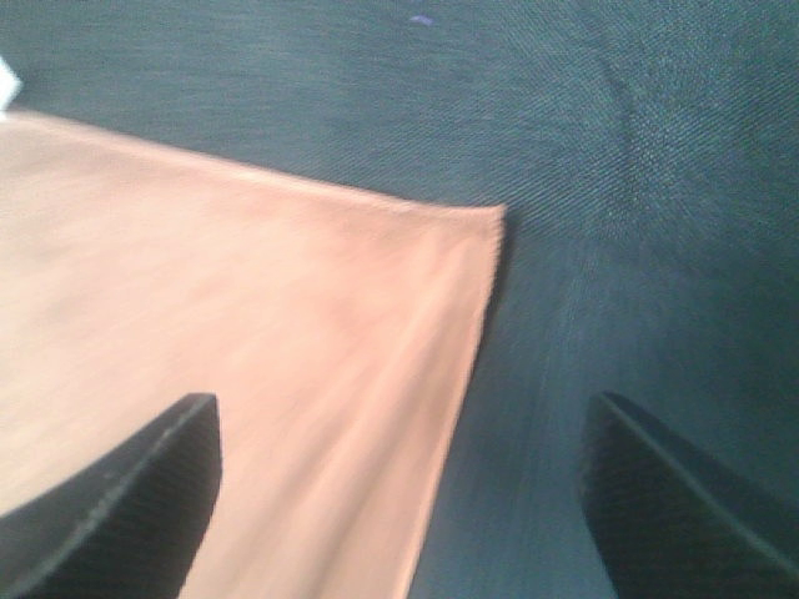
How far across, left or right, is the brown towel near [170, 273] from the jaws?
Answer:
left by 89 millimeters
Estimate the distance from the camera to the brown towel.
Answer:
251 millimeters
